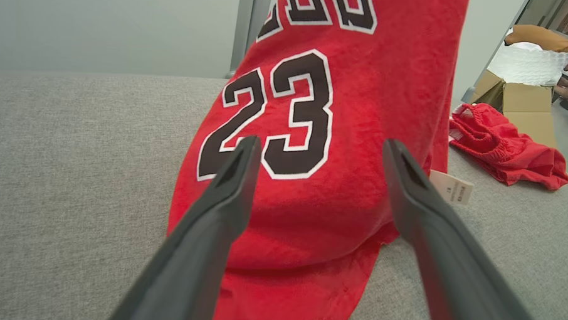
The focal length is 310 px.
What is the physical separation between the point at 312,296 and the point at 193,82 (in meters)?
0.288

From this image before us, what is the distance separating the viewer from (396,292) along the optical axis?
21.4cm

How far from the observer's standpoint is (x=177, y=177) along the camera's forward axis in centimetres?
24.6

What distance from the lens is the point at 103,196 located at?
219mm

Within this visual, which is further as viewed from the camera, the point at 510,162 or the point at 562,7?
the point at 562,7

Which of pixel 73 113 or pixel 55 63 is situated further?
pixel 55 63

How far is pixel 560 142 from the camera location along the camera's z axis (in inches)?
61.20

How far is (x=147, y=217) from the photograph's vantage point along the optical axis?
0.214 metres

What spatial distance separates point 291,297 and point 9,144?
0.230 m

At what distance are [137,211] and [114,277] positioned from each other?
0.045 meters

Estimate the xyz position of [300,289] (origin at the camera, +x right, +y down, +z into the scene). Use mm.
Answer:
(11, 81, 199)

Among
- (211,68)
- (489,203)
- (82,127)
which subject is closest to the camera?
(82,127)

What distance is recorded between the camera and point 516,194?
34.1 cm

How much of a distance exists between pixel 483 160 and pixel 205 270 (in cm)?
39.0

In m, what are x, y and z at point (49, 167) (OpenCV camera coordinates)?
(-0.163, 0.005, 0.226)

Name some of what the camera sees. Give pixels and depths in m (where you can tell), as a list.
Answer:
- cardboard box (528,103): 1.200 m
- garment (313,217)

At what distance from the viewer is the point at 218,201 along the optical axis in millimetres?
83

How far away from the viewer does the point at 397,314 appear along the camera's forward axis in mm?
203
